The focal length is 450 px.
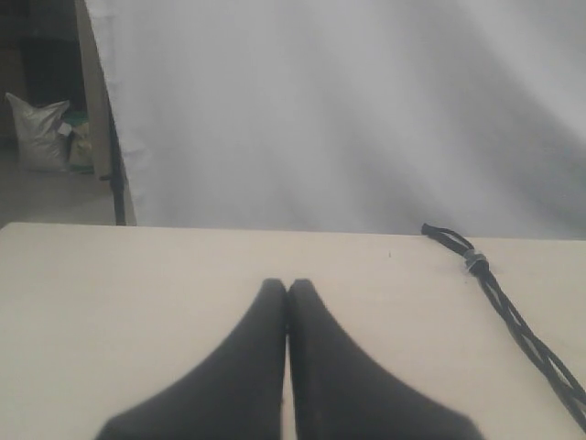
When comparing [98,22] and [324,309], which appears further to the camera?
[98,22]

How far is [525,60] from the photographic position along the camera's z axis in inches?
28.11

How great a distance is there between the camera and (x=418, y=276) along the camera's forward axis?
1.996 feet

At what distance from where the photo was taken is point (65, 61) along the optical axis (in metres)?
3.386

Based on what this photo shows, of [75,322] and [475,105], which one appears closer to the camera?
[75,322]

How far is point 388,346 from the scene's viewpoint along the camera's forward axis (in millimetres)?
455

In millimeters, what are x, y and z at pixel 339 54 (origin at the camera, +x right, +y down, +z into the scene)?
(79, -240, 747)

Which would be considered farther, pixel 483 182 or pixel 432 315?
pixel 483 182

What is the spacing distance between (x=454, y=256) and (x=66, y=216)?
2425mm

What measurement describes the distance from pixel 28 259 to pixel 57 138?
10.255ft

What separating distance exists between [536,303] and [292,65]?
50.5cm

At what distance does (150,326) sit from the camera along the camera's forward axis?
46.7 centimetres

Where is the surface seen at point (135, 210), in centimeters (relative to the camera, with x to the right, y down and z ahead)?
(-31.1, 2.1, 90.6)

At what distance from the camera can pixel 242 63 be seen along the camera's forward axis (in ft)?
2.536

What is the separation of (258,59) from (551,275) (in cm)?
55.5

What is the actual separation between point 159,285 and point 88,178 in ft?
9.733

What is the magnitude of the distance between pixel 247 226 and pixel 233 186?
0.086m

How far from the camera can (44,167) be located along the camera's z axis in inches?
133.43

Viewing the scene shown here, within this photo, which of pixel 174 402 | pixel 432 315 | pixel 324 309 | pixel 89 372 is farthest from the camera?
pixel 432 315

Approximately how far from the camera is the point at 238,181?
84.3cm

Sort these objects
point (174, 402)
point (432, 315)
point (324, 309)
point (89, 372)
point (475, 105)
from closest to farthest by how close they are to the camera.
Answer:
point (174, 402), point (324, 309), point (89, 372), point (432, 315), point (475, 105)

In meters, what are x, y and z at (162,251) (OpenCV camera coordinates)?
(-0.179, 0.072, 0.627)

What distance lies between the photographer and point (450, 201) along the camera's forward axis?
0.803 metres
